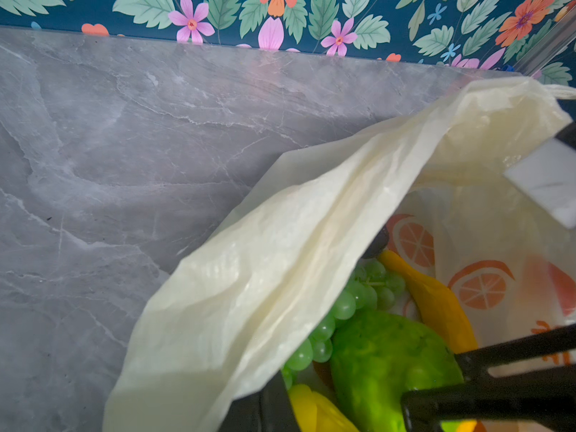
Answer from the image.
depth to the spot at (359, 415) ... 14.0 cm
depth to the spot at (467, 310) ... 21.9 cm
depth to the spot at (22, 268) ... 15.2 cm
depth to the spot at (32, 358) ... 13.3 cm
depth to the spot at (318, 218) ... 7.7 cm
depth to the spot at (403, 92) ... 41.3 cm
